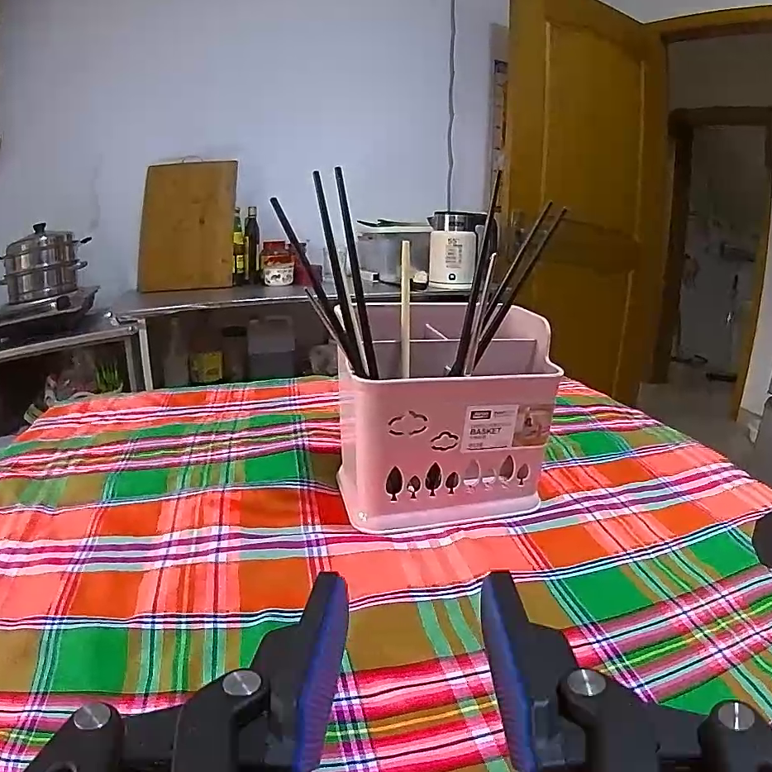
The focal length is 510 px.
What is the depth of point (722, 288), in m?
3.374
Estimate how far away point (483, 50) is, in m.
1.541
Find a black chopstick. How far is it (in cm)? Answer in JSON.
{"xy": [371, 355], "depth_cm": 31.5}
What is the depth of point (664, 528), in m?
0.351
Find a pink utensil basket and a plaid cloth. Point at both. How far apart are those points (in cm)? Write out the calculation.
Pink utensil basket: pixel (435, 448), depth ≈ 33.3 cm
Plaid cloth: pixel (123, 560), depth ≈ 28.6 cm
Gap across the image ≈ 21.5 cm
Depth gap = 33.3 - 28.6 = 4.7 cm
Distance = sqrt(gap across the image^2 + depth gap^2) = sqrt(21.5^2 + 4.7^2) = 22.0 cm
